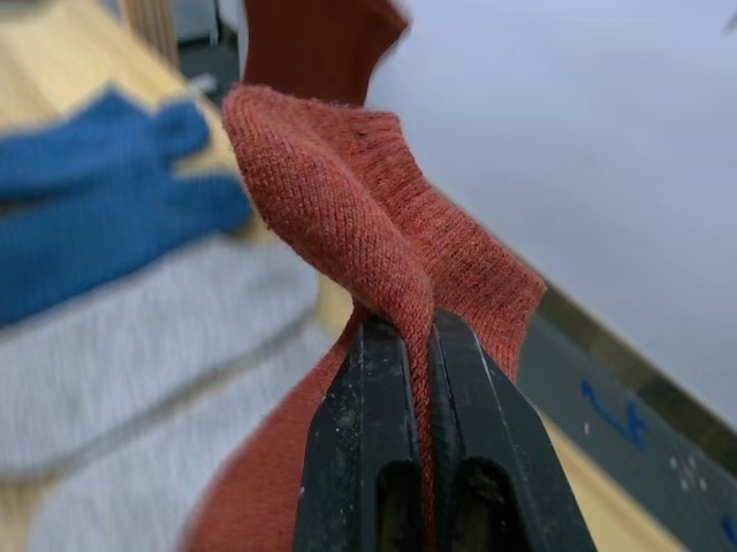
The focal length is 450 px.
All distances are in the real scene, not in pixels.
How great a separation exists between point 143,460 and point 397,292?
7.05 inches

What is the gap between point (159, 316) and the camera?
0.801 feet

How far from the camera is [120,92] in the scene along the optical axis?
348 mm

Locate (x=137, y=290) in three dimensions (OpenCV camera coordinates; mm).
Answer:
(-130, 9, 251)

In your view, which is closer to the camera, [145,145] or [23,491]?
[23,491]

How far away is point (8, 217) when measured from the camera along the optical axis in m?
0.262

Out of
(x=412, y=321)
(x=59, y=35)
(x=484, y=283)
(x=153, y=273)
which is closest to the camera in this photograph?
(x=412, y=321)

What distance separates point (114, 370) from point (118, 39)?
0.362 meters

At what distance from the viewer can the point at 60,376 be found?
0.216 m

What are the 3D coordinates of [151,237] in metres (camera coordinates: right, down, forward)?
(-0.131, -0.022, 0.270)

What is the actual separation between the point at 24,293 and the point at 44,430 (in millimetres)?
78

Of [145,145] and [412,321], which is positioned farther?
[145,145]

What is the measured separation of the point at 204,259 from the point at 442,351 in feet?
0.752

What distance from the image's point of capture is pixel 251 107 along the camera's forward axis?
0.090 meters

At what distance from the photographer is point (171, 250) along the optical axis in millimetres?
268

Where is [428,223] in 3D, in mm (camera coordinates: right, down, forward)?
(16, -13, 122)

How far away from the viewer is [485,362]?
72mm

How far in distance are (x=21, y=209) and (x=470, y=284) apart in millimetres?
289

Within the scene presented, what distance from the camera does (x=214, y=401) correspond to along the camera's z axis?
22.5 centimetres

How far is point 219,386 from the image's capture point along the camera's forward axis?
0.754 ft

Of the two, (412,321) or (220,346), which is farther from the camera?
(220,346)

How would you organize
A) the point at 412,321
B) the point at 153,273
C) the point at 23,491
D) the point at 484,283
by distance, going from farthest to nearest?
the point at 153,273
the point at 23,491
the point at 484,283
the point at 412,321

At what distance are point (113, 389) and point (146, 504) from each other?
0.191 feet
